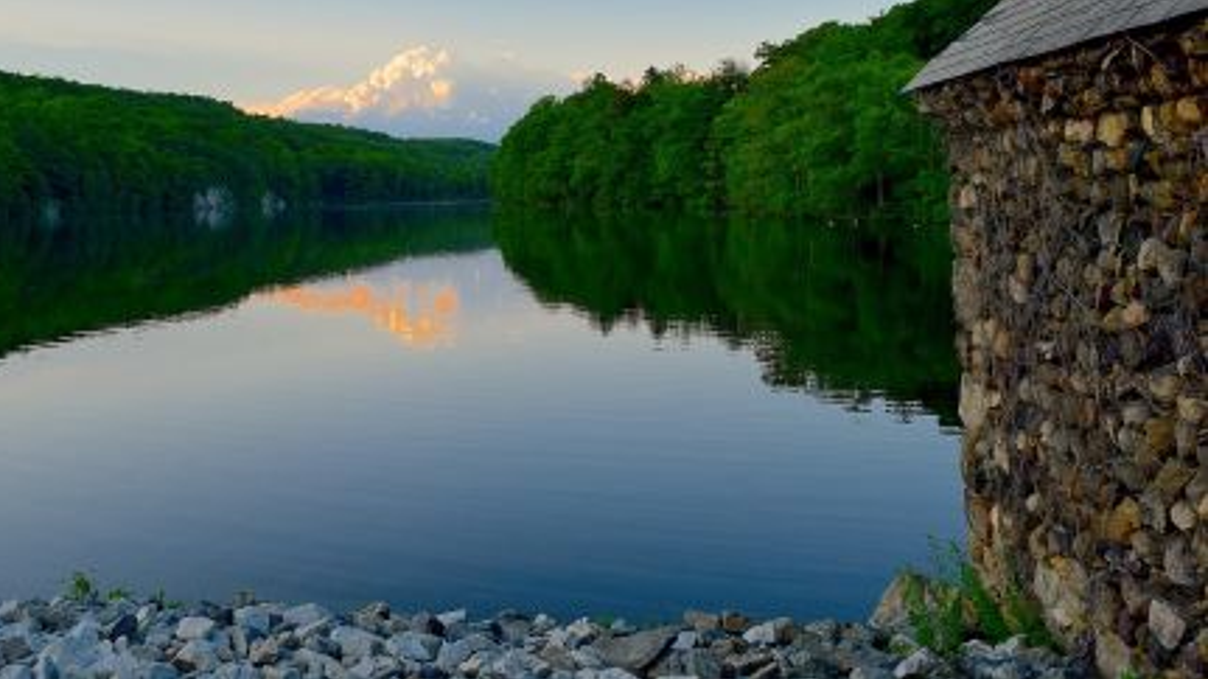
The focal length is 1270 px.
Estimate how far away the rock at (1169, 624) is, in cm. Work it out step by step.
Endpoints: (1166, 600), (1166, 650)
Actual size ≈ 33.1 cm
Apparent size = 650 − 600 = 50 px
Depth = focal length × actual size / apparent size = 1270 × 33.1 / 50 = 840.7 cm
